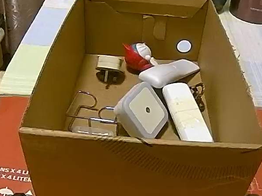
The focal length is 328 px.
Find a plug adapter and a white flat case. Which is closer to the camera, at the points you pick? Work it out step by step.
Plug adapter: at (109, 67), depth ≈ 50.4 cm
White flat case: at (187, 117), depth ≈ 42.9 cm
Compare the depths: 42.9 < 50.4
Closer to the camera: white flat case
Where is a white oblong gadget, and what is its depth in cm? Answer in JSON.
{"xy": [170, 71], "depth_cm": 48.9}
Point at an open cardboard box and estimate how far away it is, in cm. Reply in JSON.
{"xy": [141, 176], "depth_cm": 28.7}
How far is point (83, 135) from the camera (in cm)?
25.9
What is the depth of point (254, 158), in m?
0.270
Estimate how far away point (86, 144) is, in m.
0.263
